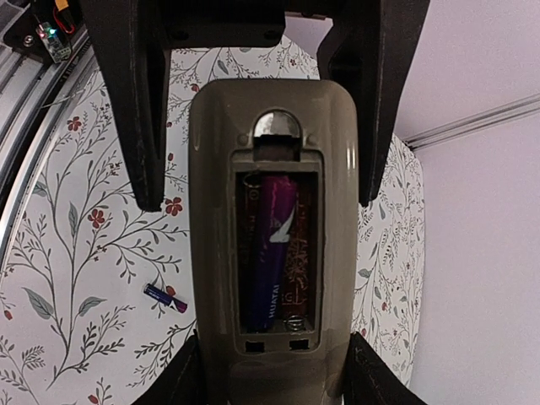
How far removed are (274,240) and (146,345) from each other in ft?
0.741

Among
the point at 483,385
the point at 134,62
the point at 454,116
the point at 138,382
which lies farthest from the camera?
the point at 454,116

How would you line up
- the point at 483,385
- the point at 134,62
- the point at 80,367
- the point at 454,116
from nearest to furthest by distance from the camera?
the point at 134,62 < the point at 80,367 < the point at 483,385 < the point at 454,116

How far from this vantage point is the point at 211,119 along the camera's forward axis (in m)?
0.072

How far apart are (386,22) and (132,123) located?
75mm

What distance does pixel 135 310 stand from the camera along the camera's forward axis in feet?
0.744

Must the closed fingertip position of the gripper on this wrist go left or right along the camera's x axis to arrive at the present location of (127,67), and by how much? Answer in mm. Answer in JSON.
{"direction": "left", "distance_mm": 38}

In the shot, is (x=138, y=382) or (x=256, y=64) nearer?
(x=138, y=382)

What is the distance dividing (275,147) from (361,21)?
0.174ft

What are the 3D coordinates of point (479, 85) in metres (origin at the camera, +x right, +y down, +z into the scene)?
(0.459, -0.253, 0.484)

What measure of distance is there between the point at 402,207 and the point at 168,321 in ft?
1.652

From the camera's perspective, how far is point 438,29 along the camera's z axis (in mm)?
403

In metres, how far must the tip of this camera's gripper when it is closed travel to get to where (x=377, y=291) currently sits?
0.420

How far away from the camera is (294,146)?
0.074m

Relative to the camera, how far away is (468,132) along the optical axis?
0.595m

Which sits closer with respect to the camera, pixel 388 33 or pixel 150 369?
pixel 388 33

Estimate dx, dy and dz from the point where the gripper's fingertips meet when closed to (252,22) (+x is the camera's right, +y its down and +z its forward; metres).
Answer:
(-0.009, -0.124, 0.007)

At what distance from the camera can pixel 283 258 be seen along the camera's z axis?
76 millimetres

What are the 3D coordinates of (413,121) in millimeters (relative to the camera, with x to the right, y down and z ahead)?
(364, -203, 655)

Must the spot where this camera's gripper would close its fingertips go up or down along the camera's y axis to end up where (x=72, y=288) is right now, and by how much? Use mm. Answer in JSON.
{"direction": "down", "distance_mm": 22}

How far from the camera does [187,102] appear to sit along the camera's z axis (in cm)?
30.2

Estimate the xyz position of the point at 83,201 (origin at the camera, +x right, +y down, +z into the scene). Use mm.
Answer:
(-166, 1, 217)

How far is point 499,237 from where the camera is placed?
47.1 cm

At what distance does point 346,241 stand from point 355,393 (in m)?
0.051

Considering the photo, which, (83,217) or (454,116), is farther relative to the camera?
(454,116)

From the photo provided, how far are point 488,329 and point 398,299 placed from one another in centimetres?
21.2

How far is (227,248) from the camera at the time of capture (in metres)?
0.073
